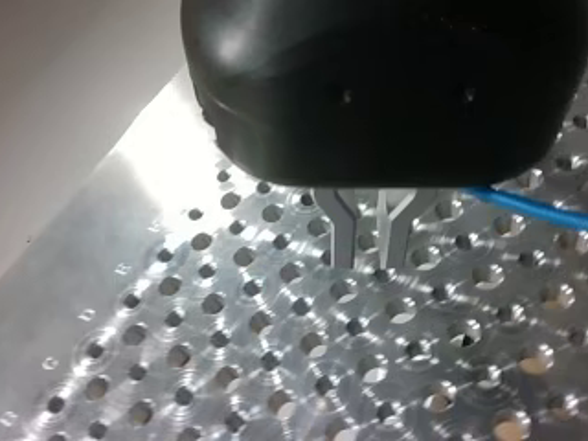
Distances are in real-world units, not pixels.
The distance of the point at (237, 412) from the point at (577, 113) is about 154 millimetres.
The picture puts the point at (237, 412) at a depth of 167 millimetres.
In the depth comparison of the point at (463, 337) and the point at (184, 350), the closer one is the point at (463, 337).
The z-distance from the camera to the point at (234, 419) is 165 millimetres.
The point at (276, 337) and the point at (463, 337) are 58 millimetres apart.
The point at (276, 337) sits 178 millimetres from the camera.
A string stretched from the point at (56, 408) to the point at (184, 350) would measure 45 millimetres.
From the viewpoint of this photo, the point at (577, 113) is 195 millimetres away.
